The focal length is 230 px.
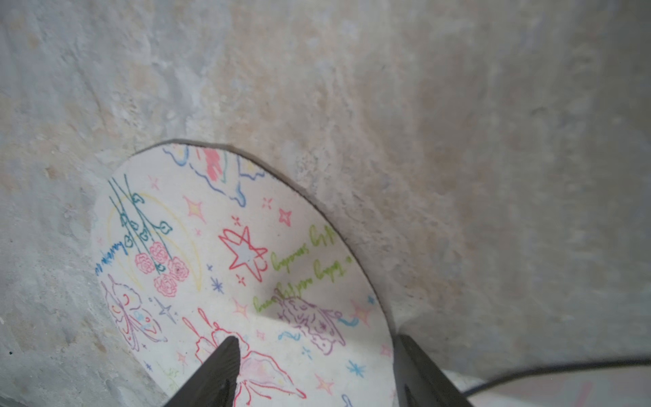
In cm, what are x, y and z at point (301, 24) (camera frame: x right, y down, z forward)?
(-0.5, -5.5, 7.1)

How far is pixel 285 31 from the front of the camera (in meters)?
0.073

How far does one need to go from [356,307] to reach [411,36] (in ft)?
0.294

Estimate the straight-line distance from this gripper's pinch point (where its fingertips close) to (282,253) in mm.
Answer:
38

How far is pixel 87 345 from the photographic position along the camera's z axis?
0.178m

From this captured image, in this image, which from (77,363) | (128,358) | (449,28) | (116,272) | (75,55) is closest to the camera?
(449,28)

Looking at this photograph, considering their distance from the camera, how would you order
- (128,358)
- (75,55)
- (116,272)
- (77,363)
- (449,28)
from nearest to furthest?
1. (449,28)
2. (75,55)
3. (116,272)
4. (128,358)
5. (77,363)

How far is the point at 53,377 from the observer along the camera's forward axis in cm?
21.9

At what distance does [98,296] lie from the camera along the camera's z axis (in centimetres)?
15.2

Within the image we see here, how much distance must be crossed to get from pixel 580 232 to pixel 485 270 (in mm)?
26

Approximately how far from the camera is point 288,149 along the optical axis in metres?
0.084

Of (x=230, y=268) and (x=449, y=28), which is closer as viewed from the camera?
(x=449, y=28)

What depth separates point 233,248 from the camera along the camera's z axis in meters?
0.106

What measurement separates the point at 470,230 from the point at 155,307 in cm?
16.6

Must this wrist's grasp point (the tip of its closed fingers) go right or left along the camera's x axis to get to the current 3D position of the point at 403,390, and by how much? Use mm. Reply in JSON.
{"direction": "right", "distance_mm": 32}

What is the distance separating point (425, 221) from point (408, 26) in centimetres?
5.5

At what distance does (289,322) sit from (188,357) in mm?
82

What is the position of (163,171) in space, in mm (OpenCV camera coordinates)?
(-70, -18, 104)

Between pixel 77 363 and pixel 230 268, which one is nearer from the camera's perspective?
pixel 230 268

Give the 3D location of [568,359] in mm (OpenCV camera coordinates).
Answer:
(86, 46, 77)

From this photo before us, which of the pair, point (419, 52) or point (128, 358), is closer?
point (419, 52)

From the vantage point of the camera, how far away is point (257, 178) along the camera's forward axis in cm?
9.1

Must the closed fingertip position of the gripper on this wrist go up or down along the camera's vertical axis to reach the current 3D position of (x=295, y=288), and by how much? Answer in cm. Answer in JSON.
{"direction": "up", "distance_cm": 1.9}

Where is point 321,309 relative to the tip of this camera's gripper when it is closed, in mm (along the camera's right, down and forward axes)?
(1, -11, 6)

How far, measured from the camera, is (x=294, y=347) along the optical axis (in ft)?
0.370

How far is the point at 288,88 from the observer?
78 millimetres

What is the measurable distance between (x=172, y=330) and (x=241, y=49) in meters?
0.146
